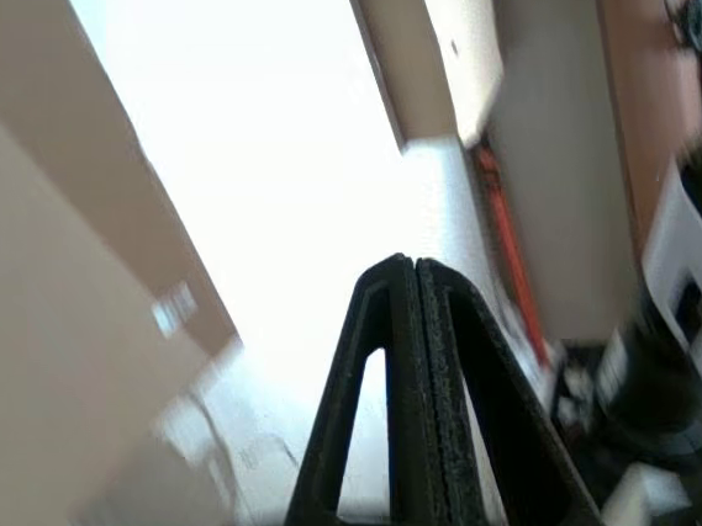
State how much farther from the camera the point at (330, 243) is than the point at (236, 113). Answer in cm. No need to be exact. 14 centimeters
State how much farther from the camera the point at (396, 122) is than the point at (288, 137). Answer in cm. No need to be exact. 27 centimeters
what is distance of the point at (175, 6) to the camera
Answer in cm. No need to be exact. 83 centimeters
Estimate depth: the point at (228, 413). Answer in cm. No need to be exact. 81 centimeters
